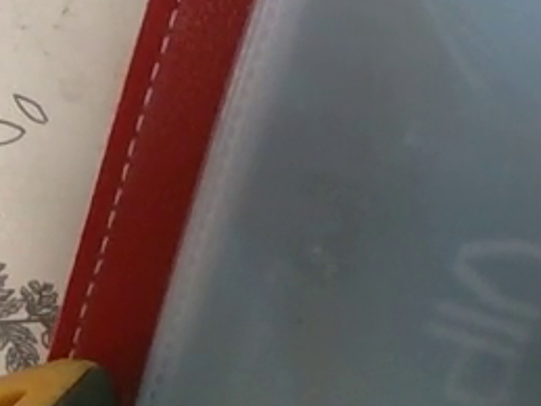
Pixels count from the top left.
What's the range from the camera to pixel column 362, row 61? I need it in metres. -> 0.085m.
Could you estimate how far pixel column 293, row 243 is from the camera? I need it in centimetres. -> 9.3cm.
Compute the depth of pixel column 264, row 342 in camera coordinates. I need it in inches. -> 3.8in.
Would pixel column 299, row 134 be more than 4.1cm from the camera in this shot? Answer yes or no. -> Yes.
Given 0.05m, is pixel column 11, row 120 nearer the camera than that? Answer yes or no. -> No.
